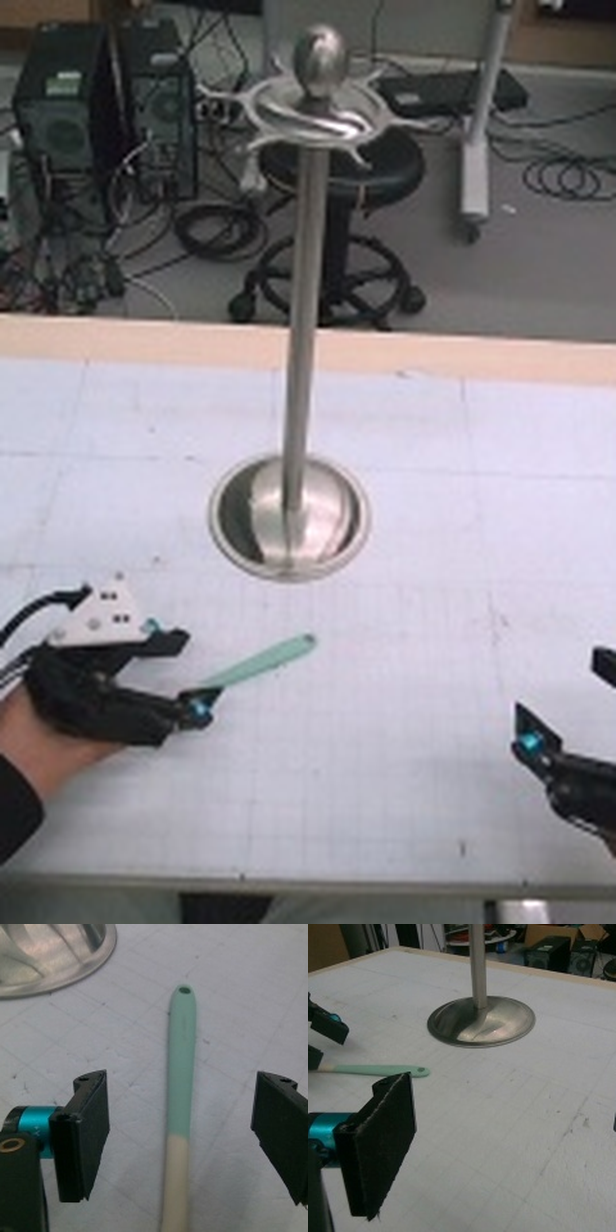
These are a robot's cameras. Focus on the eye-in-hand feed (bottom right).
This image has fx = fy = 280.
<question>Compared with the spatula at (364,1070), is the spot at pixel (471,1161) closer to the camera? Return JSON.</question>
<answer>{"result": true}</answer>
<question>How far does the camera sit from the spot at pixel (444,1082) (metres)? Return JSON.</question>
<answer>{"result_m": 0.287}</answer>
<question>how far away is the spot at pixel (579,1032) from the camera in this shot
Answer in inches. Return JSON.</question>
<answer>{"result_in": 13.3}</answer>
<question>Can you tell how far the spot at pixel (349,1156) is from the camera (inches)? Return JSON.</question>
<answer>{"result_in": 2.6}</answer>
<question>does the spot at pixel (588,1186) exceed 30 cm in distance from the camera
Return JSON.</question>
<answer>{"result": false}</answer>
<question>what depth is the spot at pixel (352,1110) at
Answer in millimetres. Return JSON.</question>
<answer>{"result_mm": 269}</answer>
